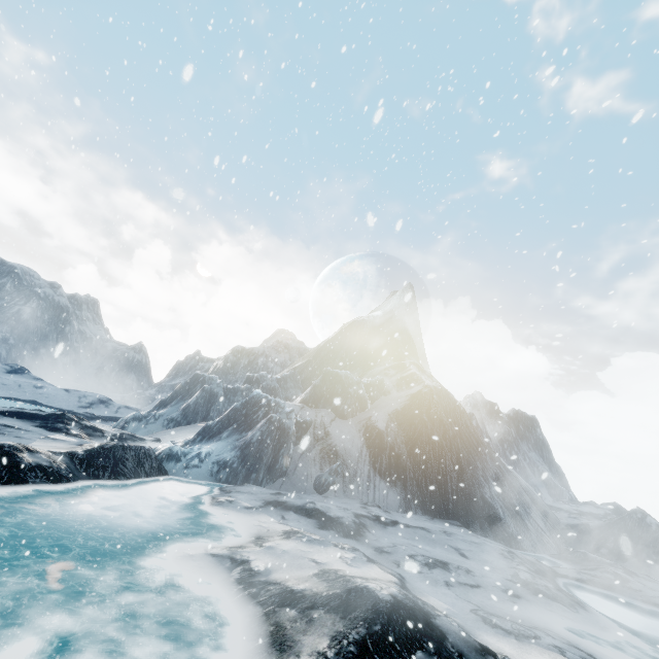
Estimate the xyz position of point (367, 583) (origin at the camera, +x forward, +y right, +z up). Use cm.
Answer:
(732, 83, -564)

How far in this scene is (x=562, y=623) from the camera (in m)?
9.97

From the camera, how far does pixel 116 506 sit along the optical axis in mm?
11789

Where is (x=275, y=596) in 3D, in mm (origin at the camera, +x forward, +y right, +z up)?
(6965, -1143, -5648)

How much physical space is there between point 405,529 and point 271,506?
6848 mm

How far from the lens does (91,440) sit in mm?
19953

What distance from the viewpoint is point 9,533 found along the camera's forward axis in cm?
797

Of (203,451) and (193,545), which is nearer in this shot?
(193,545)

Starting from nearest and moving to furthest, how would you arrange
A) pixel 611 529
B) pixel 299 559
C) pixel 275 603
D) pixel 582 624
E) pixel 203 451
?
1. pixel 275 603
2. pixel 299 559
3. pixel 582 624
4. pixel 203 451
5. pixel 611 529

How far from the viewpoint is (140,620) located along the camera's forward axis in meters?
5.85

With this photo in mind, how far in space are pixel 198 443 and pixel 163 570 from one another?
608 inches

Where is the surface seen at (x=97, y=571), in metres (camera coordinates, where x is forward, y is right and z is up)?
(7.05, -4.97, -5.19)

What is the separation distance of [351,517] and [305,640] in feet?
33.2

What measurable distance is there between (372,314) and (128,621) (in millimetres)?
53679

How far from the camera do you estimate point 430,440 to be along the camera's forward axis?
83.8 ft

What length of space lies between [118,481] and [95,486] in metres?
1.14

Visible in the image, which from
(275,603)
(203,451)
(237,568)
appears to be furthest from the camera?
(203,451)

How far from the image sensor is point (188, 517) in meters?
12.1

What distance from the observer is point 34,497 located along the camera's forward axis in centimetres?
1038

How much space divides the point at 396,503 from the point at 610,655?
516 inches

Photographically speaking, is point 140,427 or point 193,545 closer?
point 193,545

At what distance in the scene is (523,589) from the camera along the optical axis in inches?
460
